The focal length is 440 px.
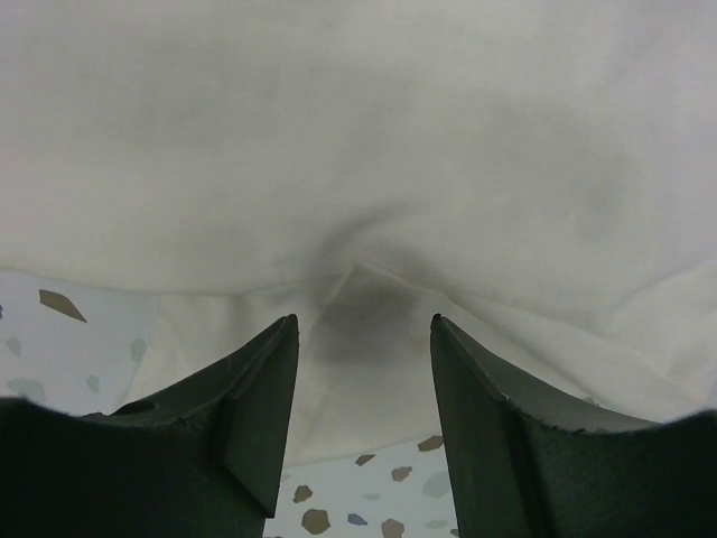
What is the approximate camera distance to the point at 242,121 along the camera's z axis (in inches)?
5.62

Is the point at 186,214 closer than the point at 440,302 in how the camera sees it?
Yes

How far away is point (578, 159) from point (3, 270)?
0.689ft

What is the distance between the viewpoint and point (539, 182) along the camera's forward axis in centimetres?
15.8

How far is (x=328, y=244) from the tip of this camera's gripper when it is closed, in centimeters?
3.4

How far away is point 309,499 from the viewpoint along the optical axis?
21.5cm

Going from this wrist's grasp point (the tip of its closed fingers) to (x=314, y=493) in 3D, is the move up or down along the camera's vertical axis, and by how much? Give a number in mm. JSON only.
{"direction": "down", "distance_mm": 88}

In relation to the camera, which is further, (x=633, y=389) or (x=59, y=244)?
(x=633, y=389)

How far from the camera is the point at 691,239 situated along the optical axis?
171 mm

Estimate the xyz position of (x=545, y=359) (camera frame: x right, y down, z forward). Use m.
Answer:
(0.077, 0.036, 0.190)

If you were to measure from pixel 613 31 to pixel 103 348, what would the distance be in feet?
0.703

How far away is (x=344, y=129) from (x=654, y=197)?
11.8cm

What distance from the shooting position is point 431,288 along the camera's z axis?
0.172 meters

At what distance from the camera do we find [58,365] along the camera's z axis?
17.5 cm

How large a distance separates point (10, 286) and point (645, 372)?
0.861 ft

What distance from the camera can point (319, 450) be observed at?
0.664 feet

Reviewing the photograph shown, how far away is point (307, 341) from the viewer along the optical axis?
17.8cm

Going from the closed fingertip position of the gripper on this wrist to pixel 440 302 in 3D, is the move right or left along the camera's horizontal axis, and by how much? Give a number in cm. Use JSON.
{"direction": "right", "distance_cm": 3.0}

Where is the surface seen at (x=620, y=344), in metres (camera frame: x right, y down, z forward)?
(0.109, 0.030, 0.189)

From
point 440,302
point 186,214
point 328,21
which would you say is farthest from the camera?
point 440,302

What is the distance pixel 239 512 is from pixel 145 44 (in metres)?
0.132

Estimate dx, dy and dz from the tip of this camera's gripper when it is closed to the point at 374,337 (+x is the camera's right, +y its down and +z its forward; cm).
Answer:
(0.4, 0.7, 3.0)

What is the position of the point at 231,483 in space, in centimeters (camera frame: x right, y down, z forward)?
(-2.4, 3.7, 7.8)

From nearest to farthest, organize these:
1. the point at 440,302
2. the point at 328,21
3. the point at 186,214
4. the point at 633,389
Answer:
the point at 328,21 → the point at 186,214 → the point at 440,302 → the point at 633,389

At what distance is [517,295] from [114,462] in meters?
0.156

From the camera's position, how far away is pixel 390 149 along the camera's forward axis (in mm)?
149

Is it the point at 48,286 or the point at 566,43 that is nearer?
the point at 566,43
